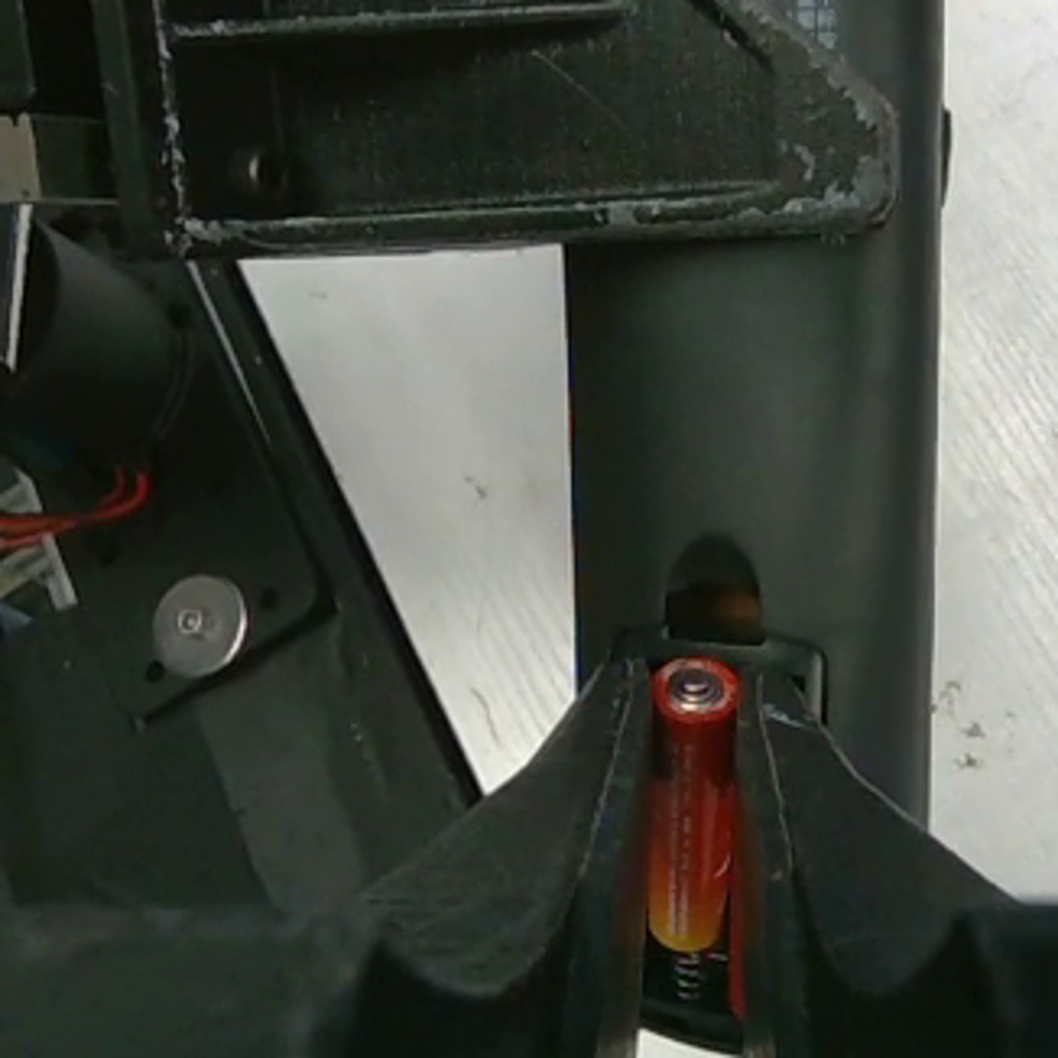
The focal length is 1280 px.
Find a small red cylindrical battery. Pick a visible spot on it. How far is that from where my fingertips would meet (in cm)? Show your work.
Where the fingertips would meet: at (691, 702), depth ~ 14.9 cm
Small red cylindrical battery: at (692, 845), depth ~ 14.0 cm
Forward = object depth - fingertip depth = 14.0 - 14.9 = -0.9 cm
Right of the fingertips ~ 0.0 cm
Down from the fingertips ~ 1.5 cm
Distance = sqrt(forward**2 + right**2 + down**2) = sqrt((-0.9)**2 + 0.0**2 + 1.5**2) = 1.7 cm
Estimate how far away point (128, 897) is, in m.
0.354
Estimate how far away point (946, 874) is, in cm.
8.7
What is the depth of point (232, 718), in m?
0.360
